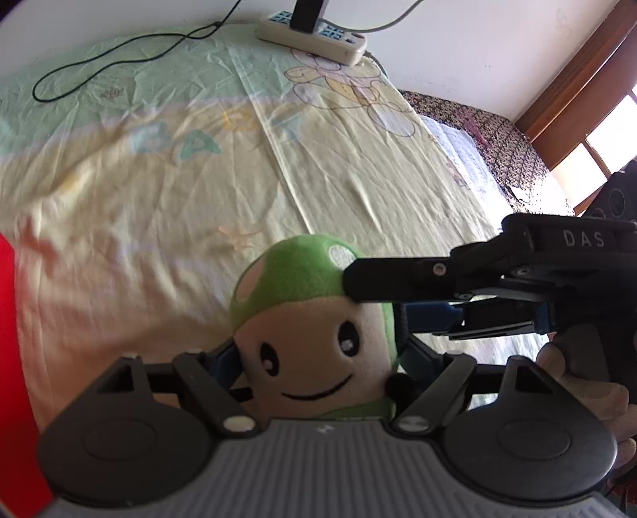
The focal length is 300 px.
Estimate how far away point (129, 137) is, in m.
0.200
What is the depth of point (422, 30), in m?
0.493
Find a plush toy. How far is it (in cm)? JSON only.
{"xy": [311, 319], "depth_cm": 10.7}
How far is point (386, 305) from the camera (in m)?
0.120
